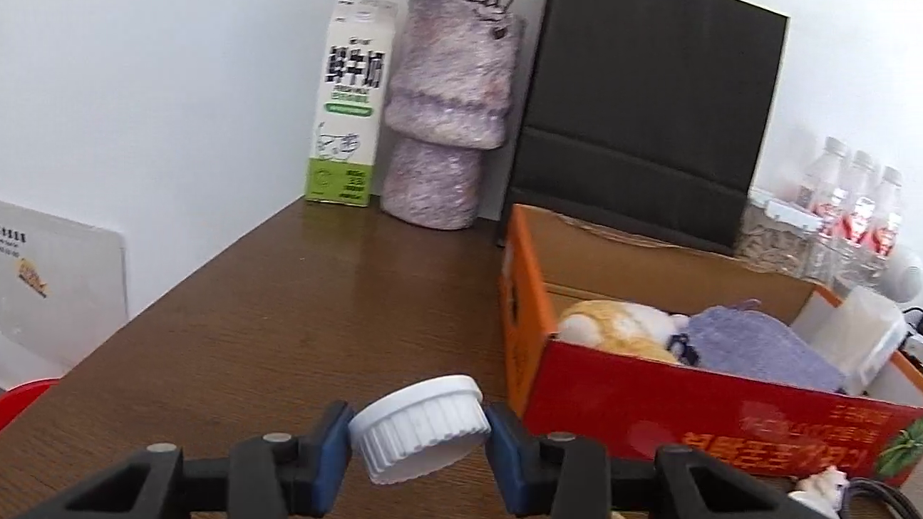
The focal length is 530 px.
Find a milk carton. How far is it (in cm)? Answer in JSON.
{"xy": [360, 36], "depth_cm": 51.5}
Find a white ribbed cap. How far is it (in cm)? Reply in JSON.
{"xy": [415, 431], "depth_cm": 12.6}
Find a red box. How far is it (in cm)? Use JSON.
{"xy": [629, 403], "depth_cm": 23.6}
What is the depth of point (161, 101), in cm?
67.6
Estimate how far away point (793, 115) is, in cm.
53.9
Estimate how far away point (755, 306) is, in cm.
44.3
